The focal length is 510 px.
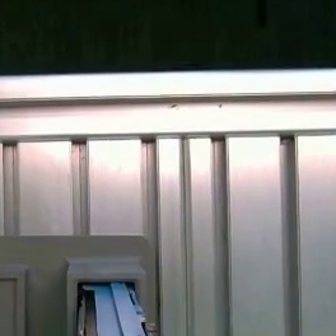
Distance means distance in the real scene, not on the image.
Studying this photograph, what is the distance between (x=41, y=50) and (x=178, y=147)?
0.868 meters

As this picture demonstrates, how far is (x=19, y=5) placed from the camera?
3.526 ft

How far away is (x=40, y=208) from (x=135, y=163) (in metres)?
0.060

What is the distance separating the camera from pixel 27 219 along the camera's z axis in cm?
27.7

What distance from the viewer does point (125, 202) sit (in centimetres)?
28.8

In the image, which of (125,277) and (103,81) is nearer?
(125,277)

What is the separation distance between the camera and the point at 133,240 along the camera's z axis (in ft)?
0.919

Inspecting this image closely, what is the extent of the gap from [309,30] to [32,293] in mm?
1060

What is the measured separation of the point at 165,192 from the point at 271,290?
8.3 centimetres

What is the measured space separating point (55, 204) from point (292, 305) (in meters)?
0.148

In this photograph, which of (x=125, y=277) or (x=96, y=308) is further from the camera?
(x=125, y=277)

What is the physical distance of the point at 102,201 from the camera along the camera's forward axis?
11.23 inches

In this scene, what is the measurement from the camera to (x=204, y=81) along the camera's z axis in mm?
296

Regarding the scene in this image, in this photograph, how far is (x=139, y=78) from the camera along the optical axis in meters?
0.291

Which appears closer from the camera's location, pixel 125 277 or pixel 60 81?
pixel 125 277

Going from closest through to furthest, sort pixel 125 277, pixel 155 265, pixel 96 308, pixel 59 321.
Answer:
pixel 96 308, pixel 125 277, pixel 59 321, pixel 155 265

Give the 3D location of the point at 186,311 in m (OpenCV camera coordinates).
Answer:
(0.010, 0.082, 0.291)

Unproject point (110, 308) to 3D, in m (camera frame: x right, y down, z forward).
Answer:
(-0.024, 0.059, 0.208)

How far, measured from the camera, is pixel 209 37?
1142mm

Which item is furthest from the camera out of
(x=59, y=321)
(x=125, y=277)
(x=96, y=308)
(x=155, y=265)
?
(x=155, y=265)

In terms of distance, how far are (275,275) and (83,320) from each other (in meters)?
0.133

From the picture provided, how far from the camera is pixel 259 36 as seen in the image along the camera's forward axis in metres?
1.162

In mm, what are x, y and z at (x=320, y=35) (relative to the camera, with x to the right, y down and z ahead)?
(329, -292, 1188)
